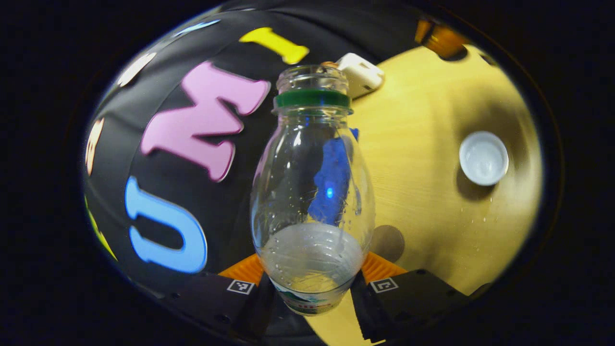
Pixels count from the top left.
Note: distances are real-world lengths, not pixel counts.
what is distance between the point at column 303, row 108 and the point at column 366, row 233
3 in
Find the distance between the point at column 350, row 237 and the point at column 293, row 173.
2 in
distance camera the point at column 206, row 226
13 in
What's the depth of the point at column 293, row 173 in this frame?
3 in
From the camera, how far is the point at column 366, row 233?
3 in
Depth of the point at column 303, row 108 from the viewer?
3 in
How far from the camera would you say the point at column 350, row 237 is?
3 in
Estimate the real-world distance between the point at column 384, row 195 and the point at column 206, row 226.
18 in
